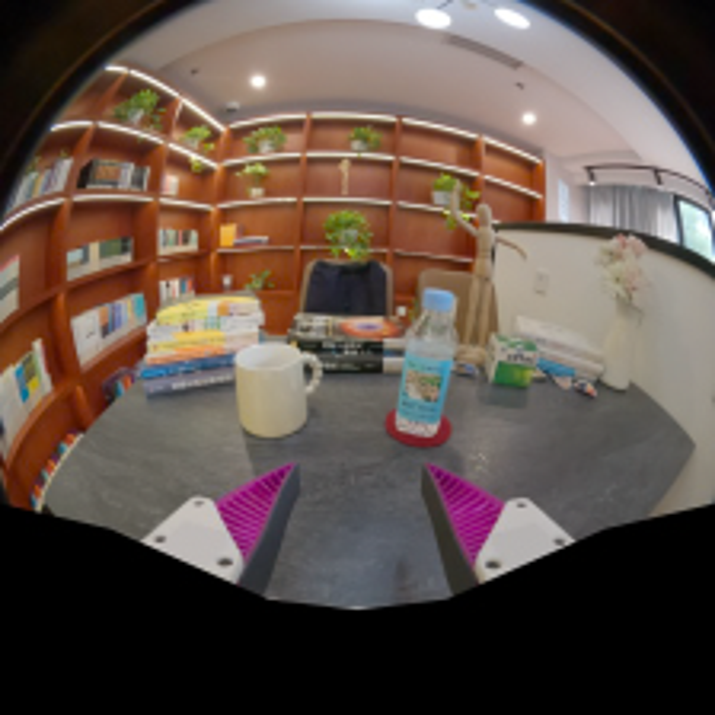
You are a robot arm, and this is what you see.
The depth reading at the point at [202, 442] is 10.9 in.
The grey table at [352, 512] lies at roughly 8.5 in from the camera.
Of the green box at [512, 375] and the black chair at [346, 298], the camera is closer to the green box.
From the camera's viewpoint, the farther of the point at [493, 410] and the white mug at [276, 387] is the point at [493, 410].
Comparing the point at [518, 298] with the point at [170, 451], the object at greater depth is the point at [518, 298].
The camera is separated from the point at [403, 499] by 9.2 in.
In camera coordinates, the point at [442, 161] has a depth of 82.7 in.
